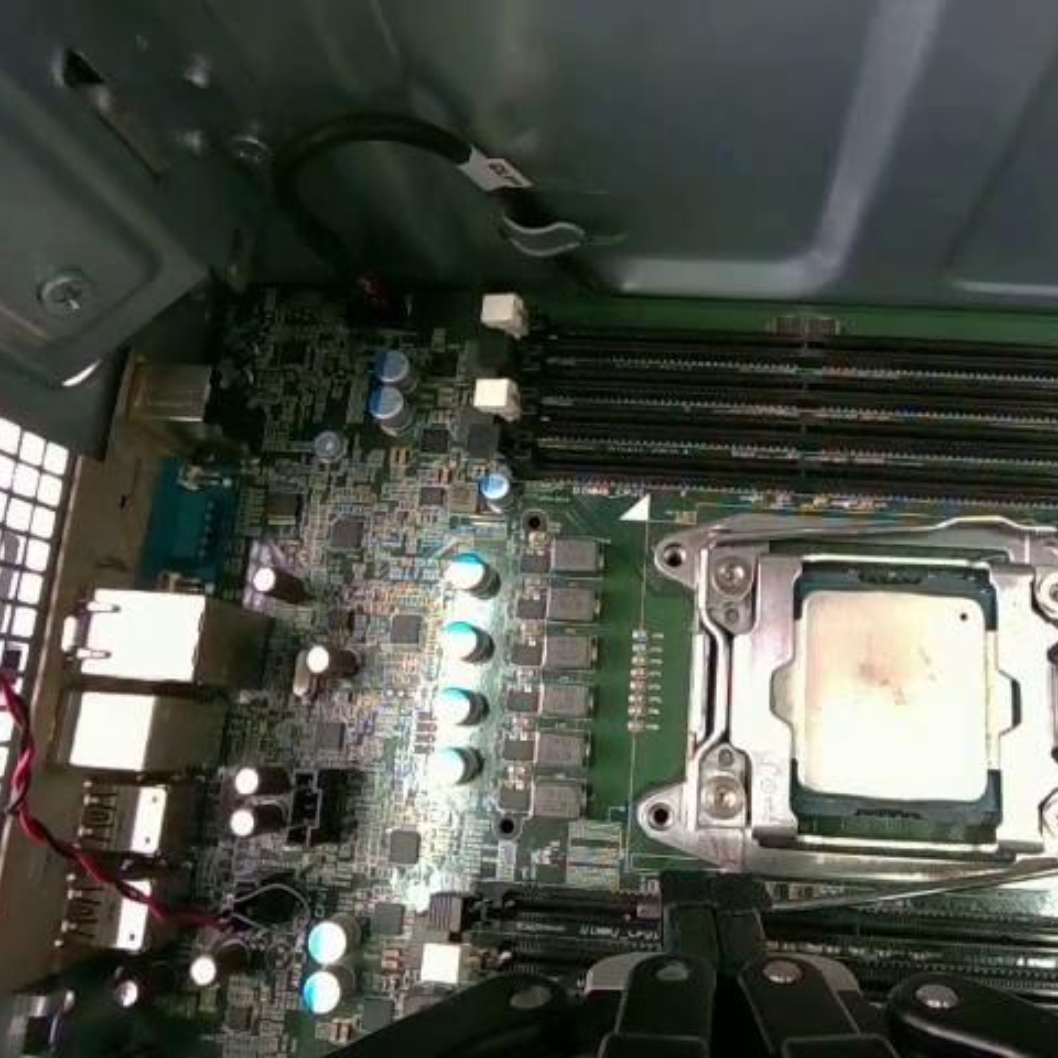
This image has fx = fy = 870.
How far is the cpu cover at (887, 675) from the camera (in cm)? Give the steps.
Actual size ~ 7.6 cm
Edge pixels: (887, 523), (887, 884)
Apparent size = 884 - 523 = 361 px
Distance from the camera = focal length * actual size / apparent size = 870 * 7.6 / 361 = 18.3 cm
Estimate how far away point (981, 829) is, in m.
0.176
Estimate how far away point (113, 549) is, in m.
0.177
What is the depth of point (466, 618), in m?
0.193
